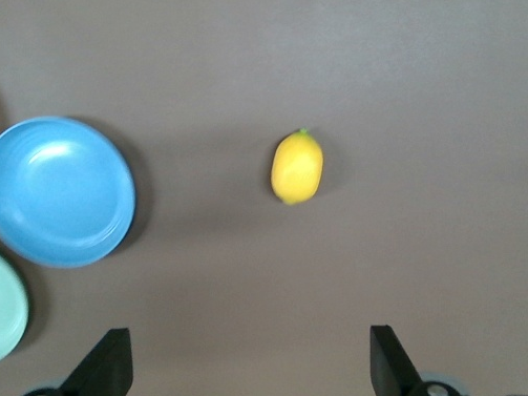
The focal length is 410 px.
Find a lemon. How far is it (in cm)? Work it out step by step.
Pixel: (298, 159)
Edges: (290, 204), (305, 129)
Apparent size = sqrt((305 - 290)^2 + (204 - 129)^2) = 76 px
Physical size: about 9.5 cm
Distance = focal length * physical size / apparent size = 410 * 9.5 / 76 = 51.2 cm
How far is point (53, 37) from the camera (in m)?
0.509
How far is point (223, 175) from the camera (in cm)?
54.8
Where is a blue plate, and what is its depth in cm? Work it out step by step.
Pixel: (56, 183)
Edges: (1, 135), (113, 248)
Apparent size = sqrt((113 - 1)^2 + (248 - 135)^2) = 159 px
Physical size: about 20.1 cm
Distance = focal length * physical size / apparent size = 410 * 20.1 / 159 = 51.8 cm
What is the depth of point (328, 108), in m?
0.526
